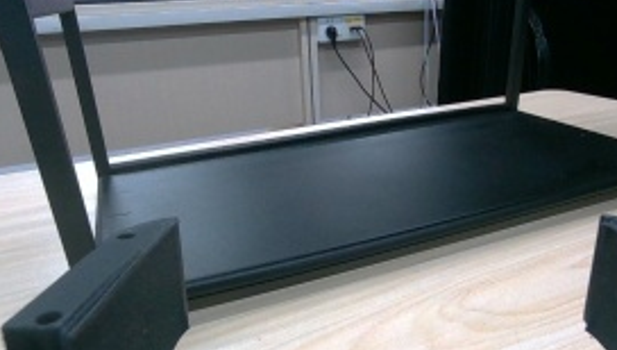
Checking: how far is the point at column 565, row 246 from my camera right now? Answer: 32.5 cm
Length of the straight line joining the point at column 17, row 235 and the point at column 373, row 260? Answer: 27.3 cm
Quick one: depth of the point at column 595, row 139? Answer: 50.3 cm
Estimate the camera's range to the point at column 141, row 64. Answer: 137.7 cm
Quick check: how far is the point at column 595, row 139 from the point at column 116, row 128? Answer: 123.4 cm
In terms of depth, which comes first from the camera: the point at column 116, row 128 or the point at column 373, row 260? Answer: the point at column 373, row 260
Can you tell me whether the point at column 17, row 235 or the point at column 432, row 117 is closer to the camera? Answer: the point at column 17, row 235
